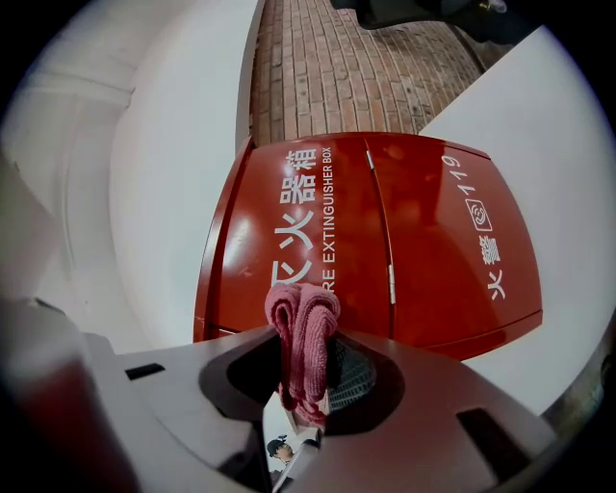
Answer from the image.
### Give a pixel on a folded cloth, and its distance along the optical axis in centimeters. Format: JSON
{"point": [302, 327], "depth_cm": 8.4}

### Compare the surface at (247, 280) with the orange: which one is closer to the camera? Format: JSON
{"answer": null}

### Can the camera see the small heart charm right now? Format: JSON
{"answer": false}

